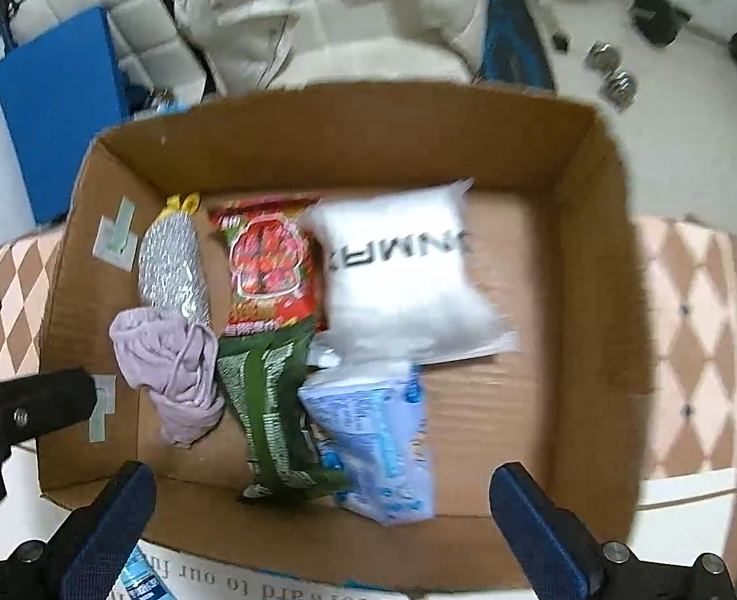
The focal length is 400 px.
Say how far the point at [162, 363] is from the white pillow pack at [405, 278]. No need to be exact.
Answer:
Around 0.14 m
Can you see the blue-white pack? (Y/N)
Answer:
Y
camera to the open cardboard box at [585, 323] distance pls
No need to be exact.
Answer:
Around 0.22 m
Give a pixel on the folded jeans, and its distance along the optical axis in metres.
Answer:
Not in frame
how far away is the point at [249, 359] from the camera in this shot
No need to be exact.
Answer:
Around 0.22 m
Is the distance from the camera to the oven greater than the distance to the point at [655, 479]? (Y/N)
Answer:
Not in view
Depth ordering question: the point at [245, 223] in front of the lilac cloth relative to the camera? (Y/N)
Answer:
N
